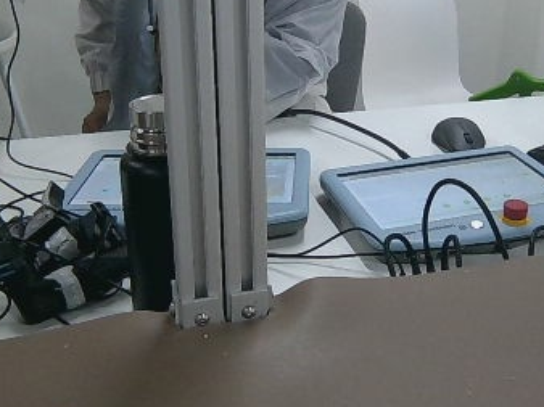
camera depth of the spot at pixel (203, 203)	51.3 centimetres
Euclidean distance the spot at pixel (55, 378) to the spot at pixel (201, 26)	24.2 centimetres
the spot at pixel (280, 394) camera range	47.8 centimetres
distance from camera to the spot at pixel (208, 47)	47.9 centimetres
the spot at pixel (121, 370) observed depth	50.5 centimetres
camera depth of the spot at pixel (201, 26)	47.3 centimetres
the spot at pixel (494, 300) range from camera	56.4 centimetres
